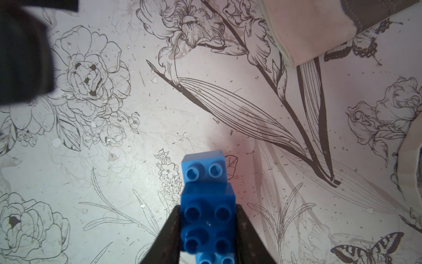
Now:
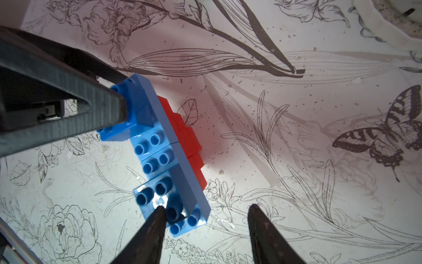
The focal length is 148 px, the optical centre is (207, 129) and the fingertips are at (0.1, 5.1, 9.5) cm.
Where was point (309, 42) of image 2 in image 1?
[354, 162]
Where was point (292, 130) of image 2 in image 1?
[308, 226]
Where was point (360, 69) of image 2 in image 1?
[376, 203]
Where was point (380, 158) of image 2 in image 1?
out of view
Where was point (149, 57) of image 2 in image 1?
[206, 87]
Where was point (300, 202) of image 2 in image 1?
out of view
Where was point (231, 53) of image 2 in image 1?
[290, 134]
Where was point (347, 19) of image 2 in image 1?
[388, 160]
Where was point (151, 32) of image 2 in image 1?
[220, 61]
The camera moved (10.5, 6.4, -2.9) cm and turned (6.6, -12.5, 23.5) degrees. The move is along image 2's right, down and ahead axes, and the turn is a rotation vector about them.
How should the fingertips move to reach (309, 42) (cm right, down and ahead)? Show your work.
Match in image 1: (354, 162)
Lens distortion: small
Without the rotation = (354, 162) rotated by (-6.6, 12.5, -23.5) degrees = (445, 103)
Shift in x = 445 - 309 = 136 px
Pixels from centre = 445 - 207 = 238 px
Depth = (focal length * move right - pixels from centre * move ahead) / shift = (148 * 10.5 - 238 * (-2.9)) / 136 = (1554 - (-690.2)) / 136 = 2244.2 / 136 = 16.5 cm
Right of the camera ≈ 11.4 cm
Down from the camera ≈ -9.0 cm
From the fingertips = (right, down, depth) - fingertips = (11.4, -9.0, 16.5) - (0.1, 5.1, 9.5) = (11.3, -14.1, 7.0) cm
Between the fingers? no
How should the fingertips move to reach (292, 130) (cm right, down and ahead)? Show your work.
Match in image 1: (308, 226)
Lens distortion: small
Without the rotation = (308, 226) rotated by (-6.6, 12.5, -23.5) degrees = (425, 206)
Shift in x = 425 - 292 = 133 px
Pixels from centre = 425 - 207 = 218 px
Depth = (focal length * move right - pixels from centre * move ahead) / shift = (148 * 10.5 - 218 * (-2.9)) / 133 = (1554 - (-632.2)) / 133 = 2186.2 / 133 = 16.4 cm
Right of the camera = (x - centre x) * depth / focal length = (292 - 207) * 16.4 / 148 = 9.4 cm
Down from the camera = (y - centre y) * depth / focal length = (130 - 129) * 16.4 / 148 = 0.1 cm
From the fingertips = (right, down, depth) - fingertips = (9.4, 0.1, 16.4) - (0.1, 5.1, 9.5) = (9.3, -5.0, 6.9) cm
Between the fingers? no
